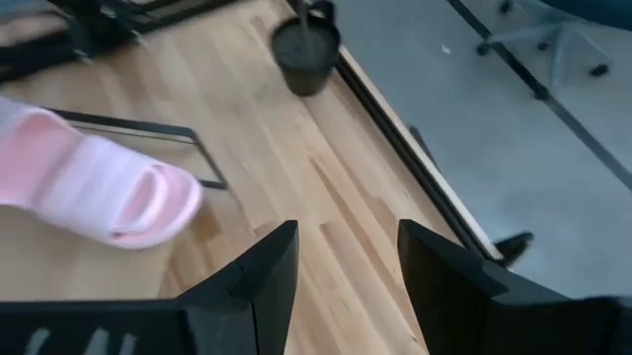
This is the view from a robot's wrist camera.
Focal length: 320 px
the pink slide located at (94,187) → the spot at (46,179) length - 4.9 cm
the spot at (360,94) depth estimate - 60.1 cm
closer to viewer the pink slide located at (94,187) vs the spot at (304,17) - the pink slide located at (94,187)
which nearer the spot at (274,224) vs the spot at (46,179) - the spot at (46,179)
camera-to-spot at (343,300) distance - 47.2 cm
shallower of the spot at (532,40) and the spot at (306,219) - the spot at (306,219)
